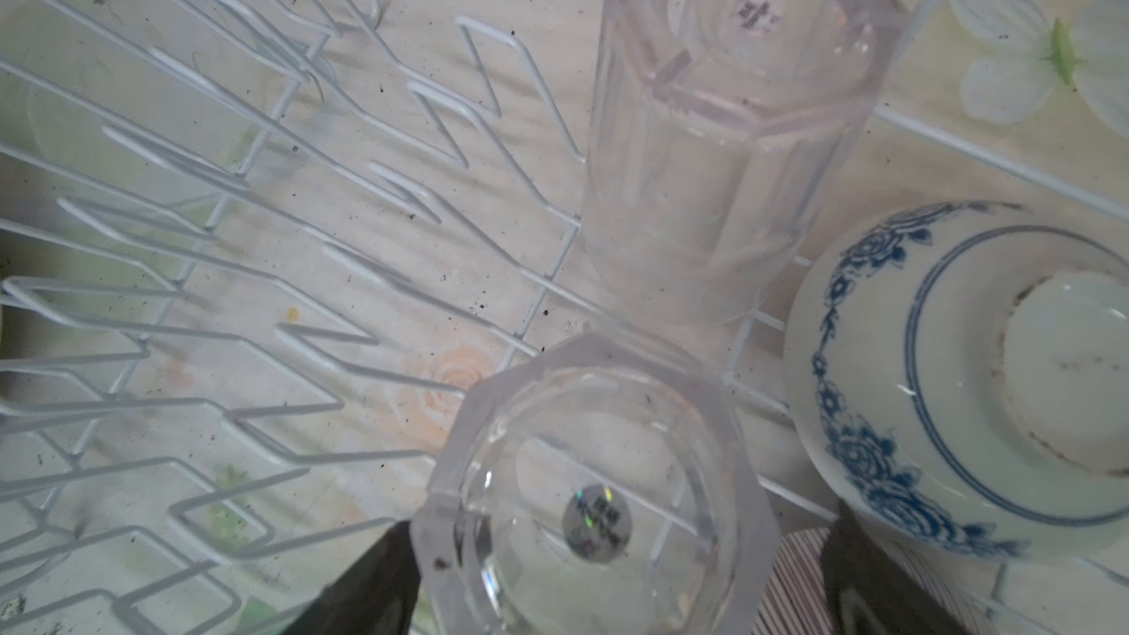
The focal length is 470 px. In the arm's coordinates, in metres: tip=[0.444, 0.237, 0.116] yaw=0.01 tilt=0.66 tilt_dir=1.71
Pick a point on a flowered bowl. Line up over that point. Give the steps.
Flowered bowl: at (997, 379)
Where the gripper would land: (615, 548)
Gap right in the picture ~ 0.094 m
Gap up in the picture ~ 0.031 m
Picture right, in the arm's axes = (cos(yaw), sin(yaw)) = (cos(0.01), sin(0.01)) = (1.000, 0.010)
Picture up, in the arm's axes = (-sin(yaw), cos(yaw)) = (-0.010, 1.000)
Move = gap right * picture right + gap up * picture up = 0.094 * (1.000, 0.010) + 0.031 * (-0.010, 1.000) = (0.094, 0.032) m
New position = tip + move = (0.444, 0.237) + (0.094, 0.032) = (0.538, 0.269) m
Length of the move = sqrt(0.094**2 + 0.032**2) = 0.099 m
Already lined up (within 0.02 m)? 0.099 >= 0.02, so no
